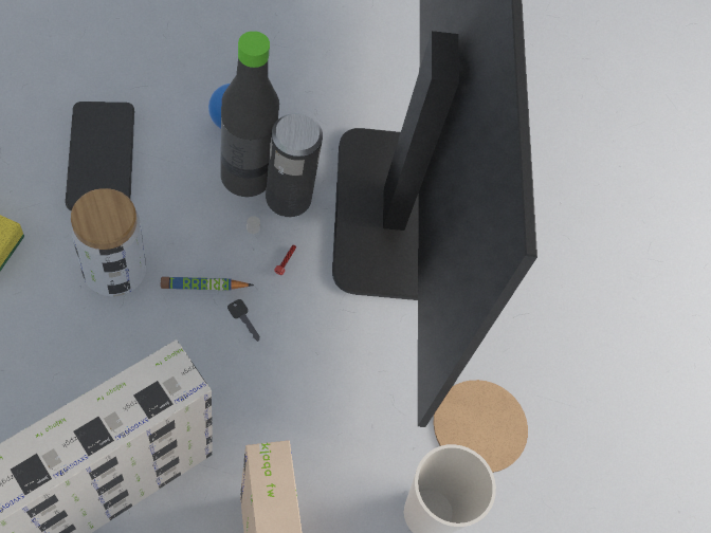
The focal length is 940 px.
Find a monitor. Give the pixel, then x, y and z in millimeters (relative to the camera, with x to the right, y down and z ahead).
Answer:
(456, 185), at (87, -70, 816)

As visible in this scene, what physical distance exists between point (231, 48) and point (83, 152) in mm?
237

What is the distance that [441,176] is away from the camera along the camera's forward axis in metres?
0.89

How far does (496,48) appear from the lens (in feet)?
2.35

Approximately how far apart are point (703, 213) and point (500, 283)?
614 millimetres

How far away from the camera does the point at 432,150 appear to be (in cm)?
93.4

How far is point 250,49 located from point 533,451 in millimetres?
498

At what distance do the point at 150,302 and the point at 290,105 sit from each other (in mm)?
309

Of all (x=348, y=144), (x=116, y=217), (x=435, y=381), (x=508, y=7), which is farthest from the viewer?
(x=348, y=144)

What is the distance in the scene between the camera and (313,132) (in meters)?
0.97

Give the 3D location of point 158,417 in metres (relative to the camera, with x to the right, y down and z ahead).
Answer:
(-0.158, 0.121, 0.754)

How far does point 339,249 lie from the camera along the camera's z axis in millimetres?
1054

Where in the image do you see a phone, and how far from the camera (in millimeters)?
(99,149), 1074 millimeters

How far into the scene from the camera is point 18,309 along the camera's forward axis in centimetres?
98.2

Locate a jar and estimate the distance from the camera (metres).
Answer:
[108,241], 0.899 metres

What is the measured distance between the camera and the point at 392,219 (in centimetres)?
105.5

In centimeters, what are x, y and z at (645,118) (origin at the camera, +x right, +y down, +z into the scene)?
(36.8, -18.7, 121.0)

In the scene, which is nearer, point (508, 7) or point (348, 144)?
point (508, 7)

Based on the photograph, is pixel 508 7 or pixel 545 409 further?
pixel 545 409

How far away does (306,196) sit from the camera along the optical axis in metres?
1.04
